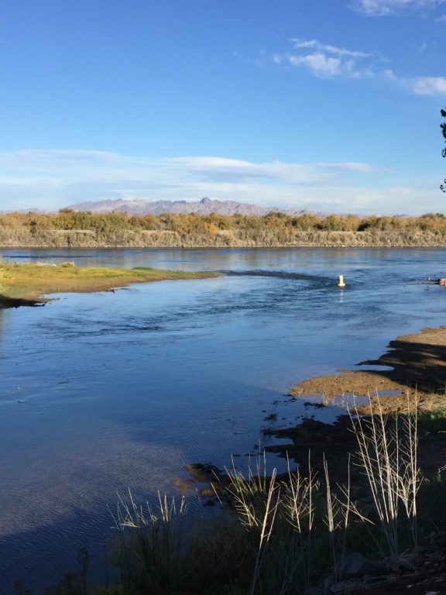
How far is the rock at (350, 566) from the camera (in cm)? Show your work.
Edges: (338, 565), (365, 564)
True size ~ 18.0 cm
Size in the image = sqrt((365 - 338)**2 + (565 - 564)**2) = 27 px
Focal length ~ 640 px
Distance from the camera = focal length * true size / size in the image = 640 * 18.0 / 27 = 426.7 cm
